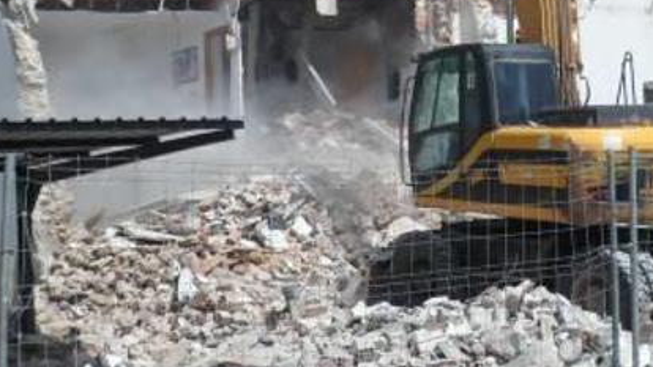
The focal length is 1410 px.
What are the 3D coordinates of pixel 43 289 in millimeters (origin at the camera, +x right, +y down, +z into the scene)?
(-3581, 1334, 18475)

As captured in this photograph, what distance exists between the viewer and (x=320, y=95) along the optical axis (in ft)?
76.5

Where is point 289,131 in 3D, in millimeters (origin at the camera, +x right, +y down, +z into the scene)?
(-587, -831, 22666)

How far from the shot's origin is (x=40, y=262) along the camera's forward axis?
62.3 ft

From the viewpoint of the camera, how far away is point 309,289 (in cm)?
1709

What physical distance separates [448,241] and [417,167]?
3.04 ft

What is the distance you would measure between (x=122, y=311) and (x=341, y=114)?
6575mm

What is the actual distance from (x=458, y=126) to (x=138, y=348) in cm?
423

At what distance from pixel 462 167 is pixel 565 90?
1770 millimetres

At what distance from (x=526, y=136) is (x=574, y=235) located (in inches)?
47.9

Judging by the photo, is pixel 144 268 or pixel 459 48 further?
pixel 144 268

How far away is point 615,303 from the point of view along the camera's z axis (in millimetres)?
8252

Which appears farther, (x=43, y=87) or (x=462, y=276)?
(x=43, y=87)

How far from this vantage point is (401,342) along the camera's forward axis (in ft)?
36.4

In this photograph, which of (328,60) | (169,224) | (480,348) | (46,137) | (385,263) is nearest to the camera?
(480,348)

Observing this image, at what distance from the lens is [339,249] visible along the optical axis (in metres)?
19.7

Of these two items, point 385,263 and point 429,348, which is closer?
point 429,348

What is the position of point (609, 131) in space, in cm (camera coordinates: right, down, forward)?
(272, -50, 1344)

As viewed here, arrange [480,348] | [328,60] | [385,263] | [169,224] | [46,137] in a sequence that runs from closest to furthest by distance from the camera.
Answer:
[480,348]
[46,137]
[385,263]
[169,224]
[328,60]

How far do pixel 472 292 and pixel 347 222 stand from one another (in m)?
4.94

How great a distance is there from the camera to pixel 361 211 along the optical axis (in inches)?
803

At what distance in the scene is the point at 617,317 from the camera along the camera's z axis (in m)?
8.25

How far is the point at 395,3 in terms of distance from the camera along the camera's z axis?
75.7ft
